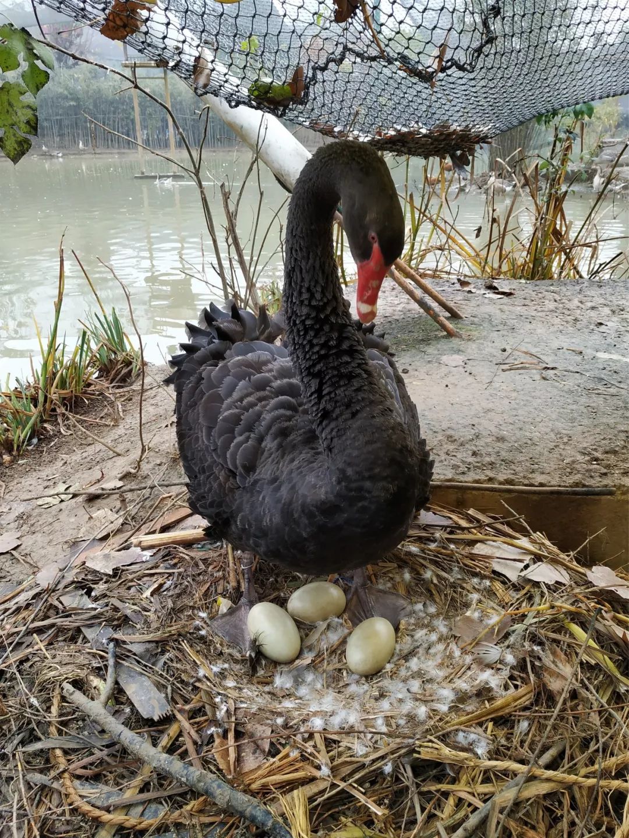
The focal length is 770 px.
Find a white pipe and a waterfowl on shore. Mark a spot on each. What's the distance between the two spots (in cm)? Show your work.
White pipe: at (264, 138), depth ≈ 142.9 cm
Waterfowl on shore: at (307, 400), depth ≈ 103.0 cm
Difference in the image plane ≈ 50.2 cm
Depth difference = 142.9 - 103.0 = 39.9 cm
Distance = √(difference in the image plane² + depth difference²) = √(50.2² + 39.9²) = 64.1 cm
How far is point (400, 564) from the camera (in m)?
1.212
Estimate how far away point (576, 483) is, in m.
1.210
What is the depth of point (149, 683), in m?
1.014
